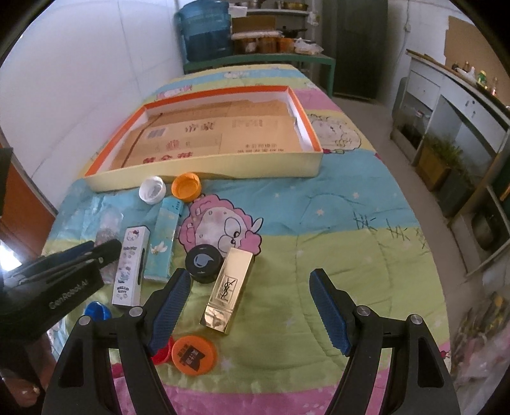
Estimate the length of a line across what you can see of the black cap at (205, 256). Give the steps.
True size ≈ 2.9 cm
Edge pixels: (196, 280), (210, 244)
Size in pixels = √((210 - 196)² + (280 - 244)²) = 39 px
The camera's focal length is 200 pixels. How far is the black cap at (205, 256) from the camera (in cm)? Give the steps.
Depth = focal length · true size / size in pixels = 200 · 2.9 / 39 = 14.9 cm
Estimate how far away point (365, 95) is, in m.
1.59
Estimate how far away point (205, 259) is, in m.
0.14
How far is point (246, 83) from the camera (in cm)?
42.1
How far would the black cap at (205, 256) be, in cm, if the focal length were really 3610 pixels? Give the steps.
Depth = focal length · true size / size in pixels = 3610 · 2.9 / 39 = 268.4 cm
